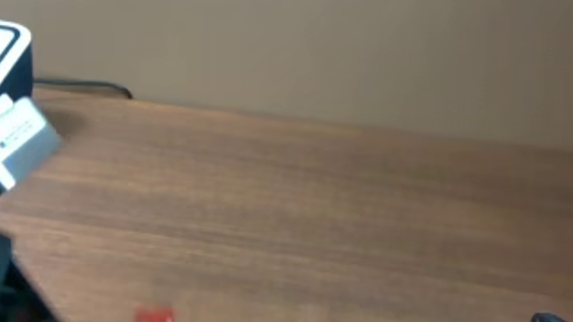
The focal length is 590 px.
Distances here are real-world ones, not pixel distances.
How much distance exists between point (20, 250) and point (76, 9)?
29.8 cm

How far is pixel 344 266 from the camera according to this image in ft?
1.41

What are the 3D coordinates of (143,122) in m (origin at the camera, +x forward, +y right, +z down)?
(0.585, -0.146, -0.040)

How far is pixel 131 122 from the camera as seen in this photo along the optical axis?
0.58 meters

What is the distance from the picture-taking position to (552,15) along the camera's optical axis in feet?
1.98

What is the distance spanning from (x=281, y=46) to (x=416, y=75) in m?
0.15

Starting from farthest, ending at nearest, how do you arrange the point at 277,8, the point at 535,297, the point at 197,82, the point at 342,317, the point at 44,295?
the point at 197,82, the point at 277,8, the point at 535,297, the point at 342,317, the point at 44,295

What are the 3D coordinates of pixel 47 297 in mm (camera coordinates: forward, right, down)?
(354, -147, 84)

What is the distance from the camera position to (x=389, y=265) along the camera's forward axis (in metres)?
0.44

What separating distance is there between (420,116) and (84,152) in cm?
35.9

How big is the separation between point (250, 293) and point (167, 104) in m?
0.31

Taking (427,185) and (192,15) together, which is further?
(192,15)

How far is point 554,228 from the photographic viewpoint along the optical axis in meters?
0.52

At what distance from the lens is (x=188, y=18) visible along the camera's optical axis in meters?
0.59

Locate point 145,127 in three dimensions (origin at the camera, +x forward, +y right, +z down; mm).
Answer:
(573, -141, -34)

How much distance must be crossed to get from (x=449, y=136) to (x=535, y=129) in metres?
0.09

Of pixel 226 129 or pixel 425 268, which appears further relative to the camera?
pixel 226 129

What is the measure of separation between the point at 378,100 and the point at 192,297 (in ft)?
1.14

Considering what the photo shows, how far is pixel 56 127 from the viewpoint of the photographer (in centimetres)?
54.6

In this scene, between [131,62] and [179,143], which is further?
[131,62]

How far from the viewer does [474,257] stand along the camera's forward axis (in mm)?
464

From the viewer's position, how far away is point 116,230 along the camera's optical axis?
422mm

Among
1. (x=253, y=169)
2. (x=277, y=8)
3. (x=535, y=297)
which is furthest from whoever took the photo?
(x=277, y=8)
